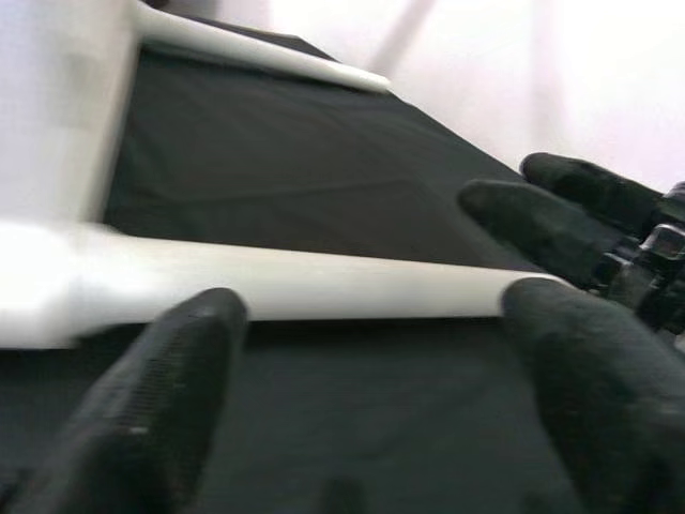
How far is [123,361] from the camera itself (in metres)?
0.071

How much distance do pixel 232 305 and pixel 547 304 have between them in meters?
0.065

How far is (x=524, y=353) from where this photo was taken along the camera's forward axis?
8.8 centimetres

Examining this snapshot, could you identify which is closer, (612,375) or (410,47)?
(612,375)

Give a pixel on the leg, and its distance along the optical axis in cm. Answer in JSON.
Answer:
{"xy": [300, 284], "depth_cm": 19.7}

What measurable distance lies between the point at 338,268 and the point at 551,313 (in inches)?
5.31

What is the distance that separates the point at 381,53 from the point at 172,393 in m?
0.864

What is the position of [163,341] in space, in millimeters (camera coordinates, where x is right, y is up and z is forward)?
(-31, -14, 73)

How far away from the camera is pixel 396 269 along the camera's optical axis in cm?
22.1

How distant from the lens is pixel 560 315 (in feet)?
0.258

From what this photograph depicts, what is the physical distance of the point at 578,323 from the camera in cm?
7.4

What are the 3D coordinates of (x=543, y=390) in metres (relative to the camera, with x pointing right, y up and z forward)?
(0.037, -0.025, 0.081)

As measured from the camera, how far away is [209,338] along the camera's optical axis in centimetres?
7.9

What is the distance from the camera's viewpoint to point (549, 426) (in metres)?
0.079

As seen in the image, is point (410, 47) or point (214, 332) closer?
point (214, 332)

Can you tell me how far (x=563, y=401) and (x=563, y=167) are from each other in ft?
0.531

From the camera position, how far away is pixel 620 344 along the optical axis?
6.7 cm
